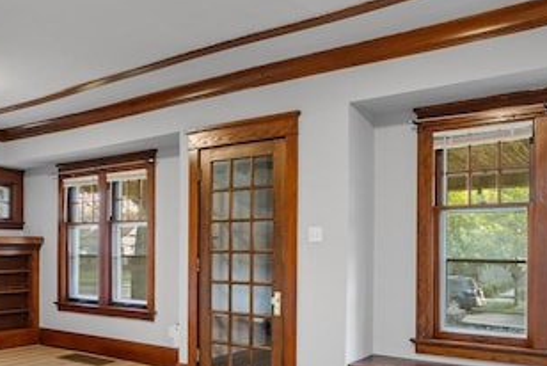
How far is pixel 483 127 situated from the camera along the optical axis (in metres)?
3.96

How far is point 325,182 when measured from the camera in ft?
13.7

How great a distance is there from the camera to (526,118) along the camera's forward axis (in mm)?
3799

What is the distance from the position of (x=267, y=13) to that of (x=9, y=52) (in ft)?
6.79

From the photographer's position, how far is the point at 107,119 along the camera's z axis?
229 inches

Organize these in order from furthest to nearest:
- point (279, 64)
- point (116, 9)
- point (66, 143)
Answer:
point (66, 143), point (279, 64), point (116, 9)

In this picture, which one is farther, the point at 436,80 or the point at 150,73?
the point at 150,73

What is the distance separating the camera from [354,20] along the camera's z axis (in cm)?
363

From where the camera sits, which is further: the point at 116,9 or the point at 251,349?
the point at 251,349

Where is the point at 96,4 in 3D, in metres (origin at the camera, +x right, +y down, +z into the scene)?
(-1.05, -1.05, 3.48)

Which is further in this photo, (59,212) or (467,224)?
(59,212)

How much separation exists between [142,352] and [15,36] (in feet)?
11.2

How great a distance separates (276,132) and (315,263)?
3.58ft

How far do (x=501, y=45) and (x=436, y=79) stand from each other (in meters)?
0.44

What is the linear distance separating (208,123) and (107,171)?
211 centimetres

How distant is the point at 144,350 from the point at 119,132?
2318 mm

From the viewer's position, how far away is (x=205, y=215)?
4.85 m

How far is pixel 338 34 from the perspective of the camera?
3.86 metres

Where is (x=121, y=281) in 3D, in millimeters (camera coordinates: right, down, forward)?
(-1763, 1165, 6369)

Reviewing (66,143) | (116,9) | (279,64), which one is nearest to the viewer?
(116,9)

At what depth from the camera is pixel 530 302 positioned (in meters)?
3.65

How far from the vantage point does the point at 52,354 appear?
634 centimetres

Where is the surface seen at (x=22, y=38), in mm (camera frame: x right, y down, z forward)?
(-1745, -984, 4032)
